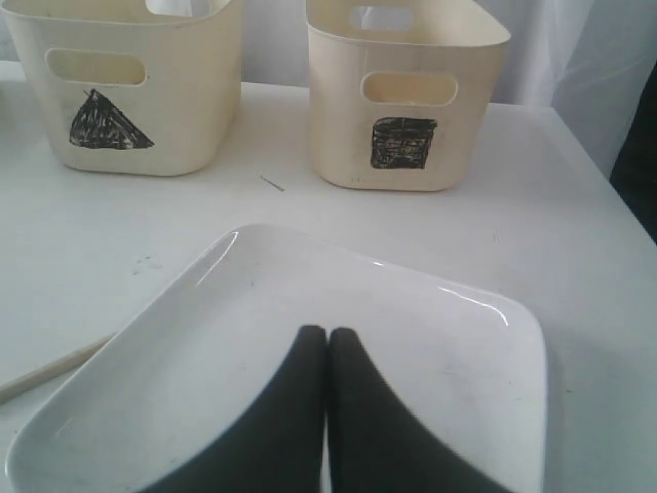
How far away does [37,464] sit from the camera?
0.877ft

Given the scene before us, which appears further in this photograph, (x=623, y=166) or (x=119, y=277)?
(x=623, y=166)

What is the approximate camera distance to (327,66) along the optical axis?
425mm

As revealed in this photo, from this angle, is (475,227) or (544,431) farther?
(475,227)

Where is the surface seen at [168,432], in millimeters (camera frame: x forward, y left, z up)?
(285, 88, -117)

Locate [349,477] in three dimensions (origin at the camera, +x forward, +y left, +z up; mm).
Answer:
(64, -3, -32)

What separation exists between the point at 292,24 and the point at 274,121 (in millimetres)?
184

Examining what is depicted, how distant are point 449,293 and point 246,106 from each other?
1.365 feet

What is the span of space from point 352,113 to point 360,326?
0.633ft

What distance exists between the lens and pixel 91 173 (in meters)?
0.52

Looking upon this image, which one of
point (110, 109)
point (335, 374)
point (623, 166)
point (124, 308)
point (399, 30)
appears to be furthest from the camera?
point (623, 166)

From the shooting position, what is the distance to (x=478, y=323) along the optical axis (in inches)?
14.36

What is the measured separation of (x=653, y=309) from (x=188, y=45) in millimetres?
429

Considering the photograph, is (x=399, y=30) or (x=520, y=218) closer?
(x=520, y=218)

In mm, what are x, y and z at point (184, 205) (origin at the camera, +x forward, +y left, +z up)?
(477, 134, 16)

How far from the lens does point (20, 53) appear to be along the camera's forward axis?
1.388 ft

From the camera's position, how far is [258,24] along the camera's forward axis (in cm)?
74.5

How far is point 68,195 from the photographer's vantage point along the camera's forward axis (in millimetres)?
483

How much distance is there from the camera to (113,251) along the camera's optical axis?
1.371ft

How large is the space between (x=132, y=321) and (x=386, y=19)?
50.1 centimetres

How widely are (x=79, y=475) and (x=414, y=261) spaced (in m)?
0.28

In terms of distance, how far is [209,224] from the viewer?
456mm

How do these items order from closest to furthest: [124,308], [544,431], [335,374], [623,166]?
[335,374] → [544,431] → [124,308] → [623,166]
